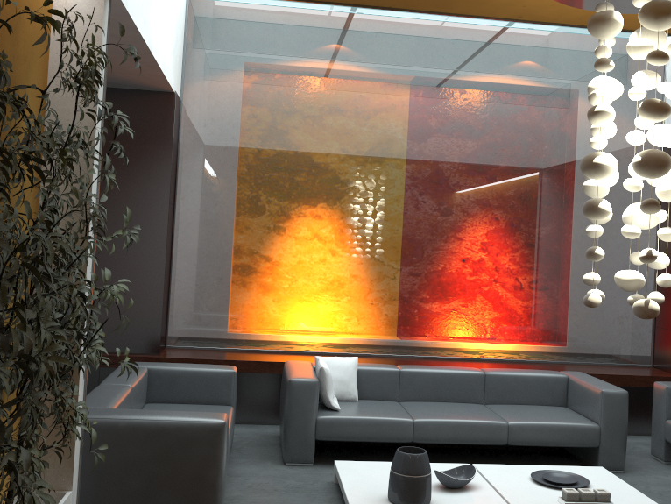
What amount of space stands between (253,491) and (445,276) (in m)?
3.32

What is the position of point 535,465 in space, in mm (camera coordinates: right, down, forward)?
(1477, 1575, 5761)

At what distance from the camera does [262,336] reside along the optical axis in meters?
7.68

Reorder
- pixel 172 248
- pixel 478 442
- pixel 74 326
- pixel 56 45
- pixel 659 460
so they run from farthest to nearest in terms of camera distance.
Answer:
pixel 172 248, pixel 659 460, pixel 478 442, pixel 56 45, pixel 74 326

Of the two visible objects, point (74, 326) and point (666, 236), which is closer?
point (74, 326)

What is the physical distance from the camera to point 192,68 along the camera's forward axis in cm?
757

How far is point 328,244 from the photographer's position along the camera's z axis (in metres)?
7.73

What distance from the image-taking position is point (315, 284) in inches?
304

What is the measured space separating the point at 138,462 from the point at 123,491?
179mm

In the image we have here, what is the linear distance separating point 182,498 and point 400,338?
147 inches

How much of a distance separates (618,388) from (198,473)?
356 cm

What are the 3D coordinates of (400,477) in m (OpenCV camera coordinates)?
(0.39, 1.35, 4.72)

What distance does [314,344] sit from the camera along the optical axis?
7733 millimetres

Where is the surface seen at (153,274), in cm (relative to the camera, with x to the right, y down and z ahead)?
(-165, 20, 710)

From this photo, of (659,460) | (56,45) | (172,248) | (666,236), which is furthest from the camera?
(172,248)

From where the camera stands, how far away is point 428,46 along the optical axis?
7.79m

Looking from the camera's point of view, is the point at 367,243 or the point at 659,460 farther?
the point at 367,243

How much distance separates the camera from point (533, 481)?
5.36 m

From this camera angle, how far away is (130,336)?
23.3ft

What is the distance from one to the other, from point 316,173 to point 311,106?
2.21 ft

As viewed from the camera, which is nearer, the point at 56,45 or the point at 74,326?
the point at 74,326

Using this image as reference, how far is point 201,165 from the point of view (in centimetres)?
760

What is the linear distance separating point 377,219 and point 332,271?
690 millimetres
